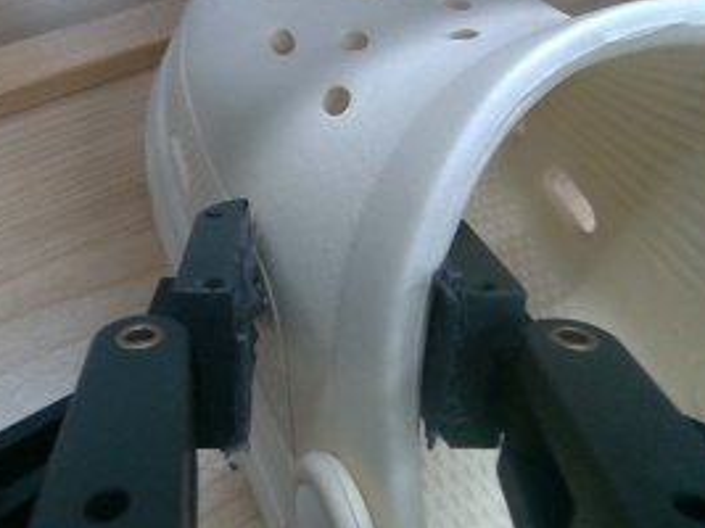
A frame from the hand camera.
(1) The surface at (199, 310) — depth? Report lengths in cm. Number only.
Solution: 7.6
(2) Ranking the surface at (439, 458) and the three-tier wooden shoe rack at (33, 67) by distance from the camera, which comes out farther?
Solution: three-tier wooden shoe rack at (33, 67)
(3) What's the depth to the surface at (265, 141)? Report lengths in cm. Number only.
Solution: 11.2
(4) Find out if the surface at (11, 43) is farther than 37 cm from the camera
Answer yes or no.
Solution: No.
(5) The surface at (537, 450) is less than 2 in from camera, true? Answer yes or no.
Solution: No.
